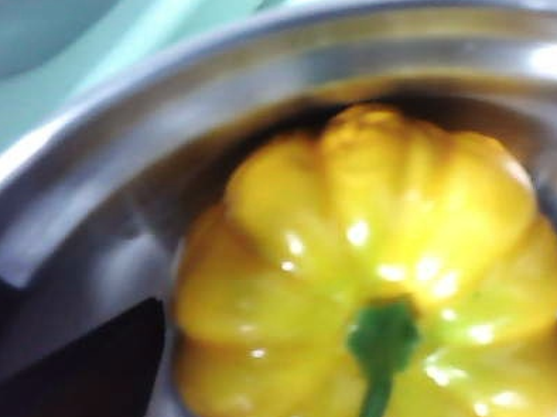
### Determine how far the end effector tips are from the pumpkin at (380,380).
Approximately 2.2 cm.

